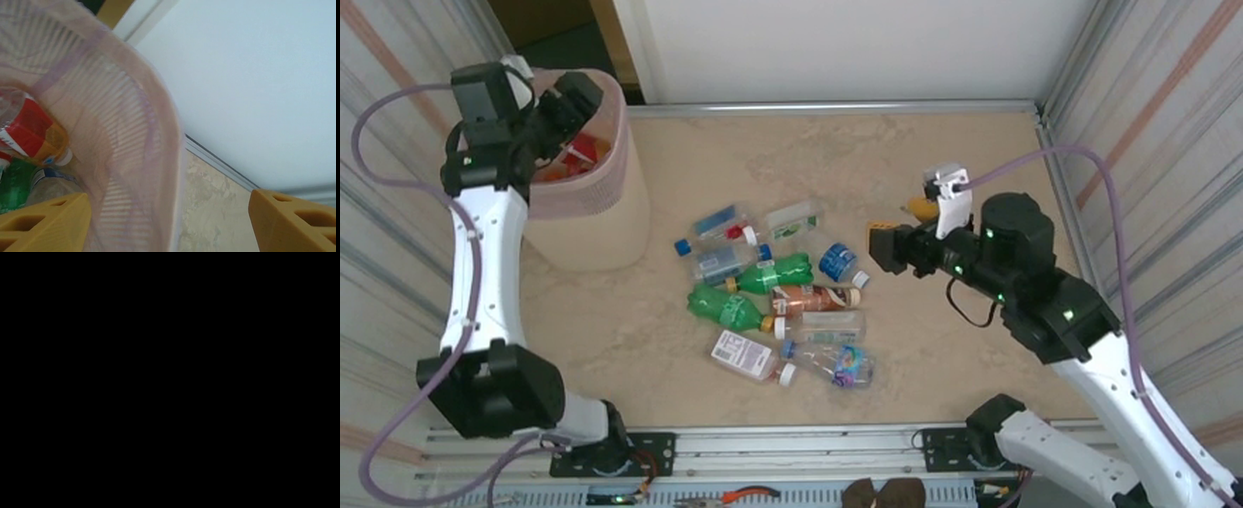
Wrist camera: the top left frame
> distance the red-labelled bottle near (x=33, y=134) and point (x=126, y=15)
Measure in mm. Roughly is fine. Digits only.
351
> Roughly how far is point (x=178, y=59) from point (x=73, y=172) in the actual scene (mm)? Roughly is fine. Digits only.
360
> I want the one farther from the camera, point (x=178, y=59) or the red-labelled bottle near (x=33, y=134).
point (x=178, y=59)
